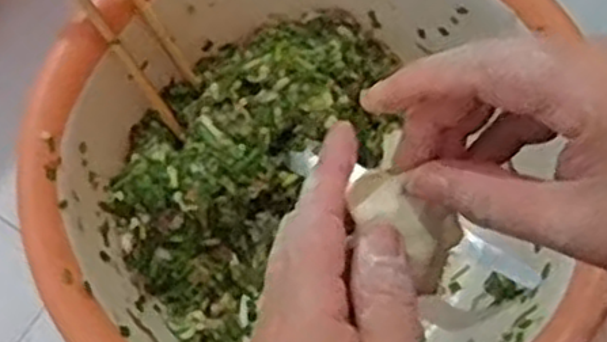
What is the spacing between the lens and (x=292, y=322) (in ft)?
0.946

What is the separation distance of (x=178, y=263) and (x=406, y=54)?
18.9cm

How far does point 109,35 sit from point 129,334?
15.5 cm

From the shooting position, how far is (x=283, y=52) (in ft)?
1.718

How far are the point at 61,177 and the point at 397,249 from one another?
0.213m

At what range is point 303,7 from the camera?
21.15 inches

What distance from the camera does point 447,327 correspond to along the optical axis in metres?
0.520

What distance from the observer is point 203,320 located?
0.507 meters

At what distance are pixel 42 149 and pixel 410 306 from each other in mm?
230

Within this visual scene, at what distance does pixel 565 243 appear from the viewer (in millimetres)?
290

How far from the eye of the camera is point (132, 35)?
0.492 meters

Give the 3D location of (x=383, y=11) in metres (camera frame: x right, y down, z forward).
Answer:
(0.047, -0.095, 0.534)

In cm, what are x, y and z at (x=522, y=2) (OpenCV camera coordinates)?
(11.4, -8.9, 47.8)

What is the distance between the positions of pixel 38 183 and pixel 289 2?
7.47 inches

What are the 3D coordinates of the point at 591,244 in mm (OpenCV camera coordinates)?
(88, 23, 287)

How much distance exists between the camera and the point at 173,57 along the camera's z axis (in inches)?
20.01

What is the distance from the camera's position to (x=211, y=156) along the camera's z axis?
1.621 ft

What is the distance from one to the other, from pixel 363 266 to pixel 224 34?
0.912ft

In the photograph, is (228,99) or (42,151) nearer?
(42,151)

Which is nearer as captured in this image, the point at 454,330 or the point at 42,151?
the point at 42,151
